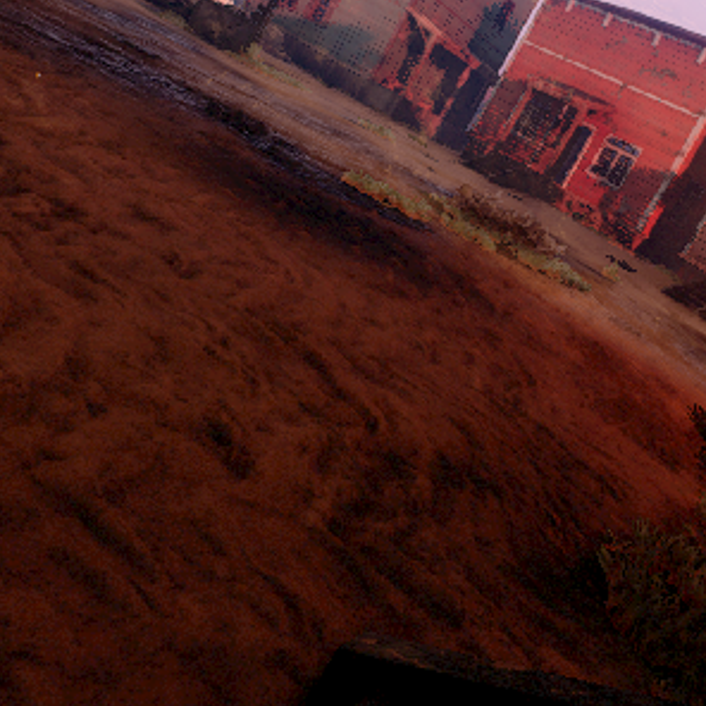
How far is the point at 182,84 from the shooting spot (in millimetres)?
8726

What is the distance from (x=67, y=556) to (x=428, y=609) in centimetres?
95

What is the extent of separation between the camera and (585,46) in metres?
24.2

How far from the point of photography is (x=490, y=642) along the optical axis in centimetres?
221

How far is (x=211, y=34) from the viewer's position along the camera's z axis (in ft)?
56.2

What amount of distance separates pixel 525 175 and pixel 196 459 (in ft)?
73.9

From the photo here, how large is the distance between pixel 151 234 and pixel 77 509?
6.85ft

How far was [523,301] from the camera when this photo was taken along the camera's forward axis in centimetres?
726

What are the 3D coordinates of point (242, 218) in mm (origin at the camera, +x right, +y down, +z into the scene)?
(-676, -862, 4837)

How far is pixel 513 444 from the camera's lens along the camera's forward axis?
12.0 ft

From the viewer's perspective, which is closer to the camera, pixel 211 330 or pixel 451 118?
pixel 211 330

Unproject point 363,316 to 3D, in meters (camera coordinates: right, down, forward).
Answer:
(0.07, -0.23, 4.30)

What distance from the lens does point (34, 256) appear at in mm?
2997

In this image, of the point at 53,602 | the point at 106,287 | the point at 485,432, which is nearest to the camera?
the point at 53,602

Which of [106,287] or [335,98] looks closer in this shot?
[106,287]

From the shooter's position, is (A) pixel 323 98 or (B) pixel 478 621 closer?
(B) pixel 478 621

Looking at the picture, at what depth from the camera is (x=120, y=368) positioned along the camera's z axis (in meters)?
2.56

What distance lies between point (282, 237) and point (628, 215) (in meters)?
20.3

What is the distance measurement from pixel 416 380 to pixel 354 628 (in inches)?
73.2

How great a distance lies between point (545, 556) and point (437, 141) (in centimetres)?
2821

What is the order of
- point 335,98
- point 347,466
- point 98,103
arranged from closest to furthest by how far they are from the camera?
point 347,466
point 98,103
point 335,98

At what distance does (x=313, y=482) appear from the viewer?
2489 millimetres

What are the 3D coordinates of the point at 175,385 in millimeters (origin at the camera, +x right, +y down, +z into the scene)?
(-552, 76, 2643)
